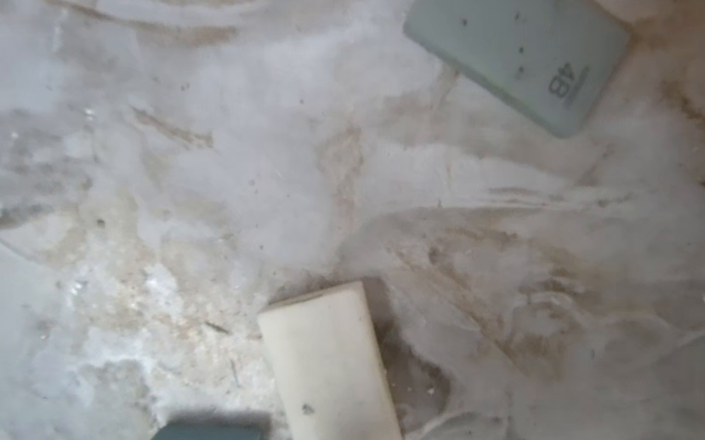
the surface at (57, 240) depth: 12.3 centimetres
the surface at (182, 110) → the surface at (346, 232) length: 4.6 centimetres
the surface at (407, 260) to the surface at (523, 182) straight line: 3.3 centimetres
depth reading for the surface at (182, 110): 11.8 centimetres
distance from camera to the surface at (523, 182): 11.2 centimetres
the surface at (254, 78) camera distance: 11.6 centimetres
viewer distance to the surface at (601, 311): 11.3 centimetres
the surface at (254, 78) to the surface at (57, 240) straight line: 5.9 centimetres
